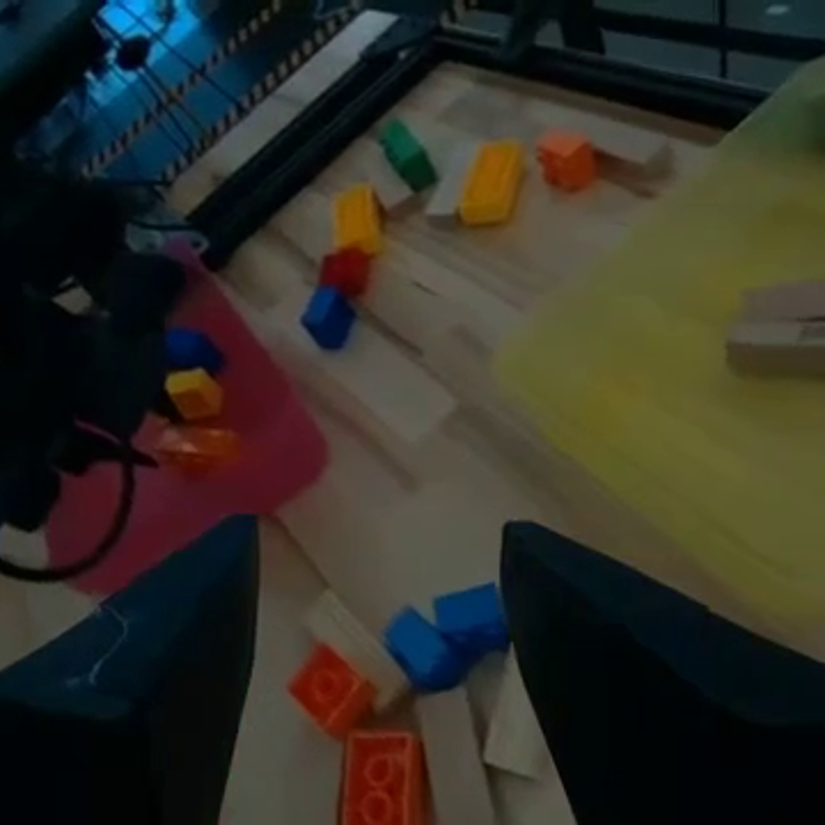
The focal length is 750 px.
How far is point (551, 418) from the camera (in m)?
0.423
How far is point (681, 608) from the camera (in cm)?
7.5
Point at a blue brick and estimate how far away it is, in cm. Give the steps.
Position in the image: (466, 608)
Edges: (464, 592), (479, 654)
Apparent size = √((479 - 464)² + (654 - 592)²) = 64 px
Actual size ≈ 3.1 cm
Distance = focal length · actual size / apparent size = 750 · 3.1 / 64 = 36.3 cm
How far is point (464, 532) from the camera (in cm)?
41.5
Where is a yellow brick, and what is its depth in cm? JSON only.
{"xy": [198, 397], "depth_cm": 55.1}
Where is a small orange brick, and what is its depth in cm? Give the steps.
Position in the image: (335, 695)
Edges: (302, 667), (360, 718)
Apparent size = √((360 - 302)² + (718 - 667)²) = 77 px
Actual size ≈ 3.7 cm
Distance = focal length · actual size / apparent size = 750 · 3.7 / 77 = 36.0 cm
